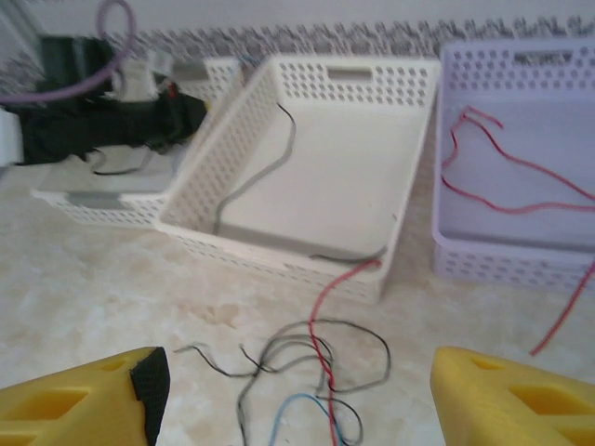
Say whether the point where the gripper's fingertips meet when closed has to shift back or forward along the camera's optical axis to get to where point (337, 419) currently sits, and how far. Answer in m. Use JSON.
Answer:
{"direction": "forward", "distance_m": 0.229}

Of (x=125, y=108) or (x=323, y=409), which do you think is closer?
(x=323, y=409)

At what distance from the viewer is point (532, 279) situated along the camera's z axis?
0.339 meters

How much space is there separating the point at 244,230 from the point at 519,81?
429mm

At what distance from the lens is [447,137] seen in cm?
49.8

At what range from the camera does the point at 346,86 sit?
0.544 meters

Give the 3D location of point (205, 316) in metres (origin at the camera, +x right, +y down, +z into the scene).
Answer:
(-0.102, 0.099, 0.405)

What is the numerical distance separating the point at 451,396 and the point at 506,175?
0.435 meters

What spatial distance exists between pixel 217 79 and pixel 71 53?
0.228 metres

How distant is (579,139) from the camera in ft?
1.498

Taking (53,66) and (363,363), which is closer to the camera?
(363,363)

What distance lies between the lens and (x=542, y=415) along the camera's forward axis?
60 millimetres

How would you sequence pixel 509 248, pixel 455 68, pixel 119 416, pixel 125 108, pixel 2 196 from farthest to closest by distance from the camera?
1. pixel 2 196
2. pixel 455 68
3. pixel 125 108
4. pixel 509 248
5. pixel 119 416

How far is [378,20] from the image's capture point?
51.5 cm

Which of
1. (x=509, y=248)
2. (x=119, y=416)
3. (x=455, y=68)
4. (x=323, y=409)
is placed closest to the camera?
(x=119, y=416)

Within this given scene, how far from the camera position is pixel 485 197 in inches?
16.95

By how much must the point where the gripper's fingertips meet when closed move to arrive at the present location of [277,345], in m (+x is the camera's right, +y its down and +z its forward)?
(-0.021, 0.085, 0.278)

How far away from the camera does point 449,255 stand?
0.338 m

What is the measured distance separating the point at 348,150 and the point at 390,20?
19.1 cm

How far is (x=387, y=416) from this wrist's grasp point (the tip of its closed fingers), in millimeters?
269

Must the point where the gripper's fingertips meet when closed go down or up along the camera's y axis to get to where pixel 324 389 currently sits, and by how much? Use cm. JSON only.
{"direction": "down", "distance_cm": 11.6}

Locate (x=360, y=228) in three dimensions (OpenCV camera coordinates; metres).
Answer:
(0.074, 0.001, 0.435)

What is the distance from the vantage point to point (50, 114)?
0.390m

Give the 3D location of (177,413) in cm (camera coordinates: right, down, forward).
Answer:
(-11.6, 18.0, 34.8)

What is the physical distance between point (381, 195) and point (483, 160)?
0.141m

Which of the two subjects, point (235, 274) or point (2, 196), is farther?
point (2, 196)

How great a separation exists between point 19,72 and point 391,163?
733mm
